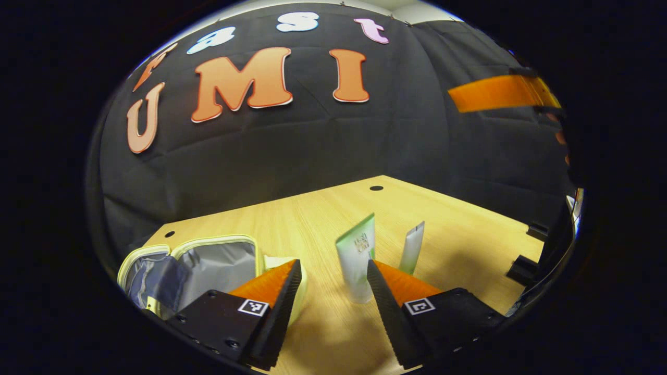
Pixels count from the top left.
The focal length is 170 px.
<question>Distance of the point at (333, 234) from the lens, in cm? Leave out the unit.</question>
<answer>38.7</answer>
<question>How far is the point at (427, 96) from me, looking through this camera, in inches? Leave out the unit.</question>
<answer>25.3</answer>
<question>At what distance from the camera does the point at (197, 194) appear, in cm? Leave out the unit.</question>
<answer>52.6</answer>
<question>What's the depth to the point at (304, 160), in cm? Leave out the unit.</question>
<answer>64.8</answer>
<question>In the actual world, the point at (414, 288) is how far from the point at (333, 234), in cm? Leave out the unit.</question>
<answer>31.2</answer>
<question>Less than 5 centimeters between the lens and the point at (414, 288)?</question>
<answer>nope</answer>
